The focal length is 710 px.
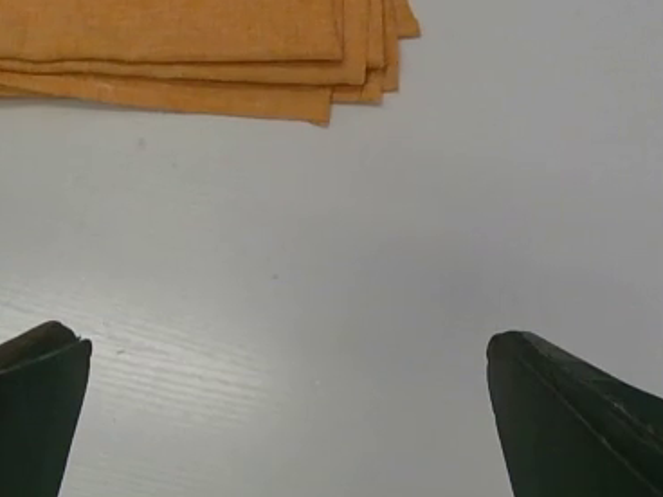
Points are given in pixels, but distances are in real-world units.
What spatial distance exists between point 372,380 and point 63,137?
282 mm

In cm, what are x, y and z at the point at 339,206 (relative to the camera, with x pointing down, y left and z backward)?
(-3.1, -0.5, -51.4)

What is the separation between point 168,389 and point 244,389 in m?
0.05

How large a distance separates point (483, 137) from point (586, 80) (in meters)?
0.10

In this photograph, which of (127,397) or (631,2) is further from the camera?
(631,2)

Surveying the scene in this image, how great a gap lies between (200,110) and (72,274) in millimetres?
151

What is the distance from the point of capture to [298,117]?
52.7 cm

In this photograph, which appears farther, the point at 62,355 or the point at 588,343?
the point at 588,343

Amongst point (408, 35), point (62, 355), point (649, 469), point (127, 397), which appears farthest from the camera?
point (408, 35)

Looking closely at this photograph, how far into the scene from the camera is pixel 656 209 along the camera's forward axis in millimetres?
539

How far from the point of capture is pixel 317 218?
20.08 inches

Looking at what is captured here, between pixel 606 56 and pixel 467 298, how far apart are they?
0.775 feet

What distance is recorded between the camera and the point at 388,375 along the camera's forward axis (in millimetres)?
482

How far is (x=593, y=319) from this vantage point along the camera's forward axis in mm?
509

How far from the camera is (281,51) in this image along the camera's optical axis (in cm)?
50.2

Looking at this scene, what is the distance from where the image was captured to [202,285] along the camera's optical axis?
48.7 centimetres

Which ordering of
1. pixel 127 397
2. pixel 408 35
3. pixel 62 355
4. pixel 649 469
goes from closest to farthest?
pixel 649 469 < pixel 62 355 < pixel 127 397 < pixel 408 35

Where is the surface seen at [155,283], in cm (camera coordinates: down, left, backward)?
(2.4, 12.2, -48.4)

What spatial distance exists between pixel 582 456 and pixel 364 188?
425mm

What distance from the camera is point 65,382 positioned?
13.3cm

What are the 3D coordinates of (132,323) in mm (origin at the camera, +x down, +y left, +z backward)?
(51, 136, -475)

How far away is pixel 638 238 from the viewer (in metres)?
0.53
